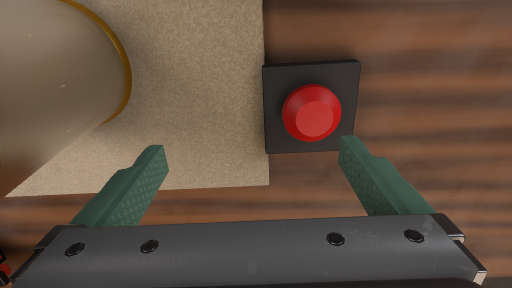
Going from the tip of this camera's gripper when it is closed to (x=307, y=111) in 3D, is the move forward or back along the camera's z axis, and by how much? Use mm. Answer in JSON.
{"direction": "forward", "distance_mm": 51}

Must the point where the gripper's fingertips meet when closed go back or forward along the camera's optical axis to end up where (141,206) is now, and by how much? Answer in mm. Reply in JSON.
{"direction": "back", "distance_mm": 37}

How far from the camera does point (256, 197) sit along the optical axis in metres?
0.30

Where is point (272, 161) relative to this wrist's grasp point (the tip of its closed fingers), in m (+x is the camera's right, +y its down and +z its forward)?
(0.021, 0.013, 0.116)

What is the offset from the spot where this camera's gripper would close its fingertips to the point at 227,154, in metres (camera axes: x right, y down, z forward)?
(-0.028, 0.005, 0.107)

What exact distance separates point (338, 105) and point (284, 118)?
4.8 cm

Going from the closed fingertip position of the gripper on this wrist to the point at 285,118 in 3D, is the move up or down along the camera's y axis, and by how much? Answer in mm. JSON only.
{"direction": "up", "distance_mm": 29}

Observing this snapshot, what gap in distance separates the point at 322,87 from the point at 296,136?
0.159ft

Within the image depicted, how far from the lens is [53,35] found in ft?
0.52

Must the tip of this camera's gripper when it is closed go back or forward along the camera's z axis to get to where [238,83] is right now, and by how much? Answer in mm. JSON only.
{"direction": "forward", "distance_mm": 74}

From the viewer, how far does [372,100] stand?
0.25 m

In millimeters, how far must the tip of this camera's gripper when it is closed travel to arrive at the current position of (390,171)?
80

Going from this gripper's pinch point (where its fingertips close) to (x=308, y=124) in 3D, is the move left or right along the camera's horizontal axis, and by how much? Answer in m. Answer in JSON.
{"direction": "right", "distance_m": 0.048}

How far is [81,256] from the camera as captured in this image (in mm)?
67

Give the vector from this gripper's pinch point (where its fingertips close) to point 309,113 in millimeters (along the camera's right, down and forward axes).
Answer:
(48, -32, 52)

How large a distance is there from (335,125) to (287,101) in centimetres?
4.8

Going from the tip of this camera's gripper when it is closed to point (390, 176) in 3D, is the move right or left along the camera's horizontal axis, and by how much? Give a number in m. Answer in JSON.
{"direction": "right", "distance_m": 0.063}

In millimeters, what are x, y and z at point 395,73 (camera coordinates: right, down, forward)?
(131, -66, 238)

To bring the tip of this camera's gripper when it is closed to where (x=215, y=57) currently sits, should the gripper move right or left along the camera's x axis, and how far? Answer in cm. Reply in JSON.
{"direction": "left", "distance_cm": 3.4}

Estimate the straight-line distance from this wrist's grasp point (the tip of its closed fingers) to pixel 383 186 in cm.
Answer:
8.0
